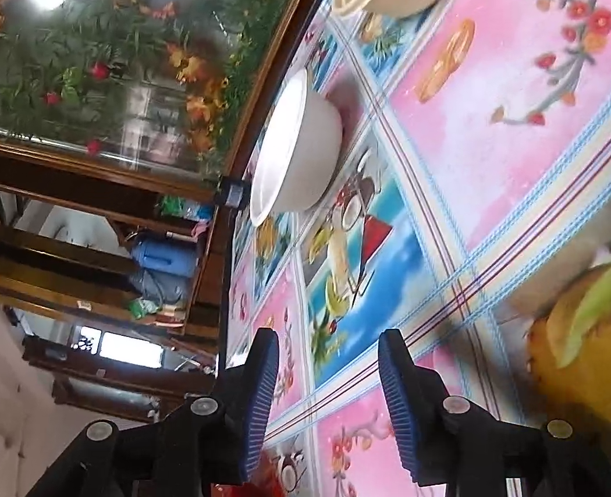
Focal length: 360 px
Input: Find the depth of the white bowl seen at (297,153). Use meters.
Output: 0.22
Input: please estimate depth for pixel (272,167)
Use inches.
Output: 13
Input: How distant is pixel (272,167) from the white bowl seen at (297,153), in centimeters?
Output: 11
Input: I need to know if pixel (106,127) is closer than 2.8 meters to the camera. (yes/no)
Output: Yes.
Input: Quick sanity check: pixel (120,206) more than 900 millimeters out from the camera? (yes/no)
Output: Yes.
